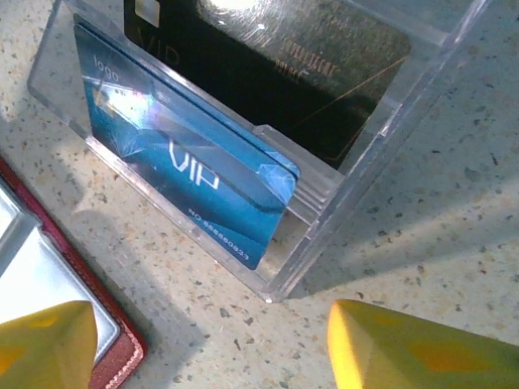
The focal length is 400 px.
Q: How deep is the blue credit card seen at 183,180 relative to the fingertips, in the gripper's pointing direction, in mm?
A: roughly 48 millimetres
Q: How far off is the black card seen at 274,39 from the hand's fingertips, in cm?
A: roughly 7.0 centimetres
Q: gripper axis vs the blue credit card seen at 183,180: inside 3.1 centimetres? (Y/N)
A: Y
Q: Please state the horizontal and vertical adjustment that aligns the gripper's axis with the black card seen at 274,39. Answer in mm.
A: 16 millimetres to the right, then 59 millimetres up
